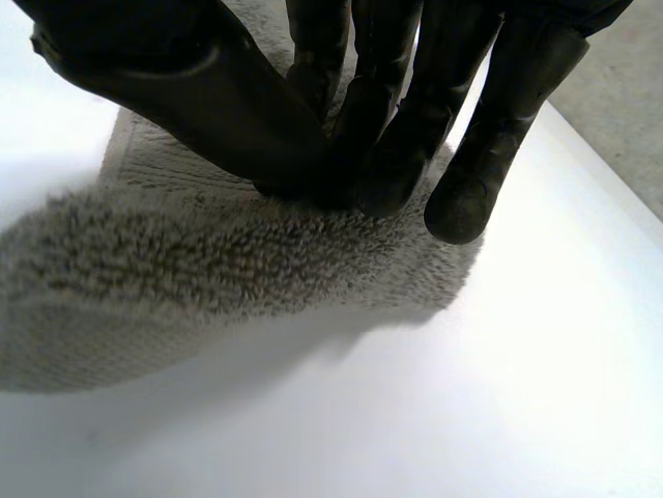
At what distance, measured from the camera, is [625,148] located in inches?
23.55

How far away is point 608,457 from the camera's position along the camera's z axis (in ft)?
0.625

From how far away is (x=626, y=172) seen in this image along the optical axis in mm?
607

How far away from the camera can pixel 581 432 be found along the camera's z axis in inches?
7.45

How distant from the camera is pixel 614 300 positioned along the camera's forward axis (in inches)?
11.75

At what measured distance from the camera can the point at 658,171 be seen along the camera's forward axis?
0.585 meters

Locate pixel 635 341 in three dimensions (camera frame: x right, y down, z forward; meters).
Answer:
(0.211, 0.066, 0.277)

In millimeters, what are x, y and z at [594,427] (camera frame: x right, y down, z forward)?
(129, 88, 196)

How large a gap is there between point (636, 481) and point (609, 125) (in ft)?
1.864

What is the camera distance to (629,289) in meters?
0.328

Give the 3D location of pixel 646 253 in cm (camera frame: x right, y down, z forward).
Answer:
(34.1, 0.9, 43.2)

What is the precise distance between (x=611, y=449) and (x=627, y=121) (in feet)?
1.847

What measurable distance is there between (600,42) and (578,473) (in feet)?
2.027

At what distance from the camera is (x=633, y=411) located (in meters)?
0.226

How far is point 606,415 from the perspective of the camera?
0.208m

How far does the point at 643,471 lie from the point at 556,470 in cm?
7.3

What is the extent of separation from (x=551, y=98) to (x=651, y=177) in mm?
185
